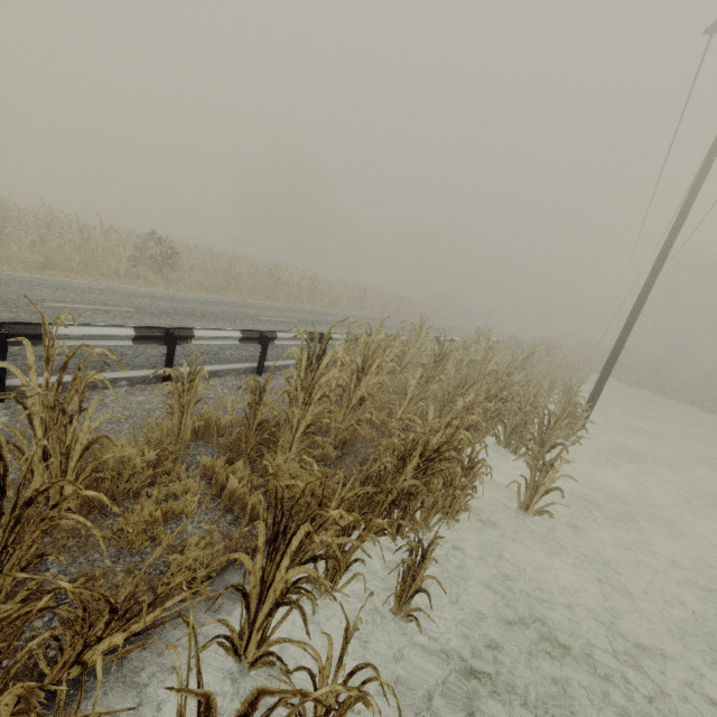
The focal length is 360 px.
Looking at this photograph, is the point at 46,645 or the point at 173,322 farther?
the point at 173,322

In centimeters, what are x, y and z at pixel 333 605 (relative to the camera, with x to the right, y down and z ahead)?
(-25, 245, 356)

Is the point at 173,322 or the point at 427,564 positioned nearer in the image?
the point at 427,564

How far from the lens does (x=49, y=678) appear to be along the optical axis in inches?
84.0

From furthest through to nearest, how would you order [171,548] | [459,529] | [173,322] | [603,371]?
[603,371]
[173,322]
[459,529]
[171,548]

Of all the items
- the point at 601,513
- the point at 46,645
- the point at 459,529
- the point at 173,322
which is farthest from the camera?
the point at 173,322

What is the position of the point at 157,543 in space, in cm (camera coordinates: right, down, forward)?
(-176, 163, 314)

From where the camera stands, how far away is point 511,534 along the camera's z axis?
564 centimetres

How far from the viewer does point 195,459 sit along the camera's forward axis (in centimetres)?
436

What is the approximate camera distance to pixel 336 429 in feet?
18.0

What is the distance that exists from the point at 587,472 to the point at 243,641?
961 centimetres

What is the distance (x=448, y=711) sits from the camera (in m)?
2.96

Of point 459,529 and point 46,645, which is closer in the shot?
point 46,645

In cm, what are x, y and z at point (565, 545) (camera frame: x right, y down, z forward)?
(335, 302, 581)

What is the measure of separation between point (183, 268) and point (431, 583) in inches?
714

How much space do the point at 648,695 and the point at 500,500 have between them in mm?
3058

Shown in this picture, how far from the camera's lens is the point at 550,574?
5.02 meters

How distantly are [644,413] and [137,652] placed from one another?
2824 centimetres

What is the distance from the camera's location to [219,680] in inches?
106

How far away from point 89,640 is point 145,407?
3.59m

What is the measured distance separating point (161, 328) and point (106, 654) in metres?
4.54
